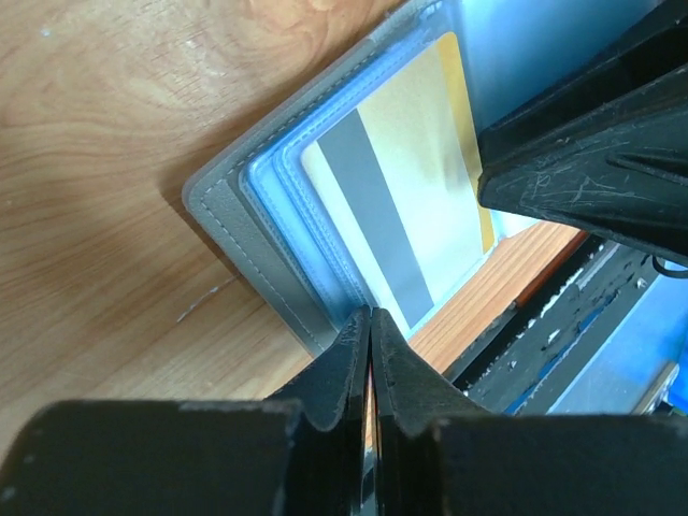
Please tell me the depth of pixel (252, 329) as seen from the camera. 13.3 cm or so.
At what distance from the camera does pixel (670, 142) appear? Roughly 11.3 cm.
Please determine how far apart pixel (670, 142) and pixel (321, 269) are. Close to 9.6 cm.
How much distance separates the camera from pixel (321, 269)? Close to 12.8 cm.
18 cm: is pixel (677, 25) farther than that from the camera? No.
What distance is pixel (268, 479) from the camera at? The depth is 3.0 cm.
